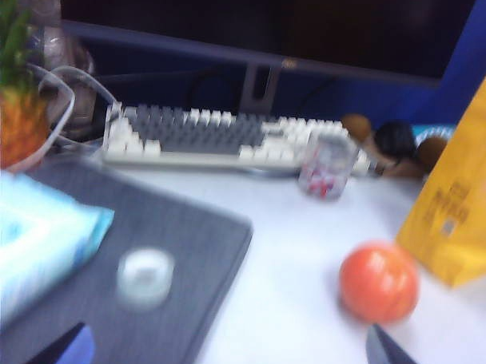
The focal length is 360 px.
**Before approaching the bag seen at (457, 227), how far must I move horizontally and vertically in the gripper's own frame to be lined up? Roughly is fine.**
0.23m right / 0.17m down.

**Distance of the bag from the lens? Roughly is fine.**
0.42m.

